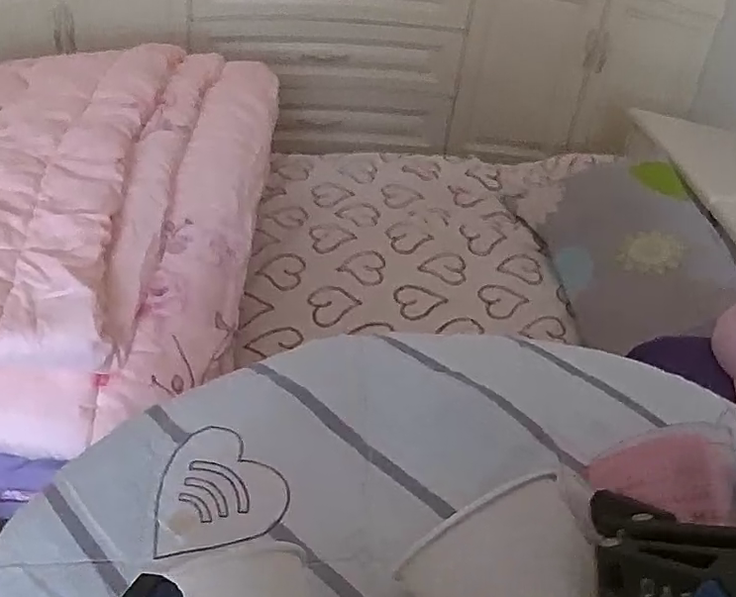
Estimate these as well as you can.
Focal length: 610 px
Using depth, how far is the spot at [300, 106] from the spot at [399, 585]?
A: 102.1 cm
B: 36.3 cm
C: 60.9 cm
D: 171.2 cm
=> D: 171.2 cm
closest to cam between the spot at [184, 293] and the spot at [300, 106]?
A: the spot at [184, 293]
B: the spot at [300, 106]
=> A: the spot at [184, 293]
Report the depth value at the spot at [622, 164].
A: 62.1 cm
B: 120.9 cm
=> B: 120.9 cm
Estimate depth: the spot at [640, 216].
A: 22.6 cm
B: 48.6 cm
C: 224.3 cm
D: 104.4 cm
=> D: 104.4 cm
